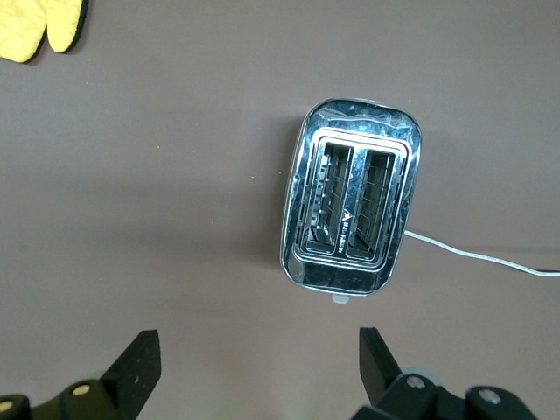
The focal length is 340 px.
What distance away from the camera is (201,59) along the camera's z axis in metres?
0.570

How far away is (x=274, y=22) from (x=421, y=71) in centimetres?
26.1

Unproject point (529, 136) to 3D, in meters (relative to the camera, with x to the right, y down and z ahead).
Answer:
(0.432, -0.130, 0.585)

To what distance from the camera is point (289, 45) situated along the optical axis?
0.566 m

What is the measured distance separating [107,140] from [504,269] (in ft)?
2.489

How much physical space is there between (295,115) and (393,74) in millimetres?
179

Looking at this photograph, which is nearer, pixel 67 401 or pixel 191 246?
pixel 67 401

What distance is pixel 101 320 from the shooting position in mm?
648

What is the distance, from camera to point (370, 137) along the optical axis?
0.409 meters

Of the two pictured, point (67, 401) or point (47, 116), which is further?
point (47, 116)

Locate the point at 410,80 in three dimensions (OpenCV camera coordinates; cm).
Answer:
(21.9, -22.2, 57.3)

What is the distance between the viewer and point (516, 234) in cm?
61.3

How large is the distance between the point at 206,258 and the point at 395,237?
1.140 feet

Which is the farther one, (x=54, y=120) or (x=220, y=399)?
(x=220, y=399)

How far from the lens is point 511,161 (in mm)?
592

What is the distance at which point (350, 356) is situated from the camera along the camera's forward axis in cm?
65.6

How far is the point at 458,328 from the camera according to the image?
25.37 inches
